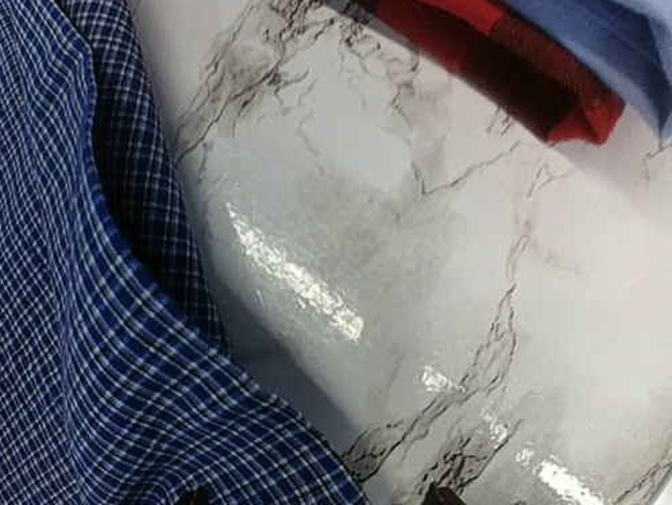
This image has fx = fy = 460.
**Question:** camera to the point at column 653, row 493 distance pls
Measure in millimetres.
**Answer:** Maybe 115 millimetres.

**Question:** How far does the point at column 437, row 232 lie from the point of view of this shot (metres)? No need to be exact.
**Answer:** It's 0.14 metres away.

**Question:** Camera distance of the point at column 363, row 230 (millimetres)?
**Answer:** Roughly 141 millimetres.

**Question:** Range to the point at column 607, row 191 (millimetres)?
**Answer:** The depth is 134 millimetres.

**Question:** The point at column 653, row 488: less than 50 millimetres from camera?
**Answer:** no

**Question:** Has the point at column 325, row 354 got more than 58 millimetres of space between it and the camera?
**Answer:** yes

